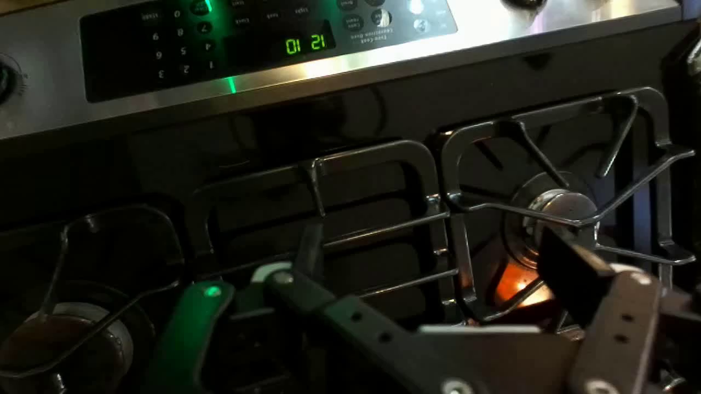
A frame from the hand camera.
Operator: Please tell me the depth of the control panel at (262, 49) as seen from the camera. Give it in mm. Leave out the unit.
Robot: 331
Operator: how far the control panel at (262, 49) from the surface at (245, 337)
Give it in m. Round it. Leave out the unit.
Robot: 0.28
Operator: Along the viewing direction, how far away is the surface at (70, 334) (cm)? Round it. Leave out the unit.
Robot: 31
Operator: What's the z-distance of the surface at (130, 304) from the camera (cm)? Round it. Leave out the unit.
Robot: 30
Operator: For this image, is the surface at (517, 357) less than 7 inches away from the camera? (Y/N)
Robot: Y
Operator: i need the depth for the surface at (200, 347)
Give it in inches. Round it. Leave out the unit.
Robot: 3
